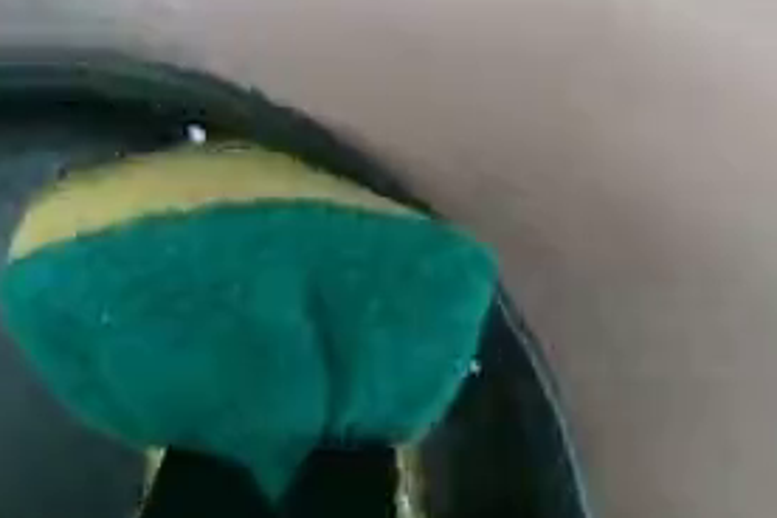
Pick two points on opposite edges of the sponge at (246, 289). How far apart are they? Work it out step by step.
True span ≈ 4.0 cm
Endpoints: (183, 447), (297, 162)
Span in the image = sqrt((297 - 183)^2 + (447 - 162)^2) = 307 px
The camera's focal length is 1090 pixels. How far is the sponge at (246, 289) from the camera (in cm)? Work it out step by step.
Depth = focal length * true span / span in the image = 1090 * 4.0 / 307 = 14.2 cm
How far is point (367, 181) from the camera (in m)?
0.157
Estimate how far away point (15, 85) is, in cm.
15.7
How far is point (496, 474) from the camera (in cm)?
17.3
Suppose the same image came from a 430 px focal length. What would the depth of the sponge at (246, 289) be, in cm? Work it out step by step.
Depth = focal length * true span / span in the image = 430 * 4.0 / 307 = 5.6 cm
